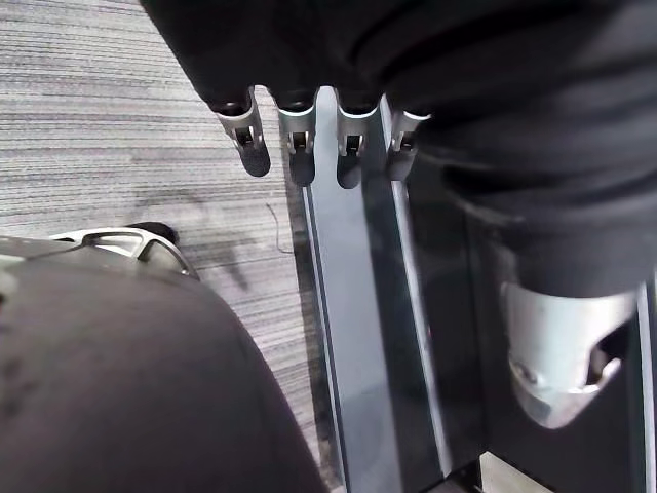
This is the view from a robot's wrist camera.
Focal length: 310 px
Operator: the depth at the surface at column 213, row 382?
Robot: 3.3 inches.
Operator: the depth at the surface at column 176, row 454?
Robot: 2.5 inches.
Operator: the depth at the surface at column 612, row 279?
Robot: 2.7 inches.
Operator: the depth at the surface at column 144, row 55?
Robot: 21.4 inches.
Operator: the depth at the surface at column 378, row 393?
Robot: 22.1 inches.
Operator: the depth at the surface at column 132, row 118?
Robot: 21.0 inches.
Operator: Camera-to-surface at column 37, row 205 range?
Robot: 18.9 inches.
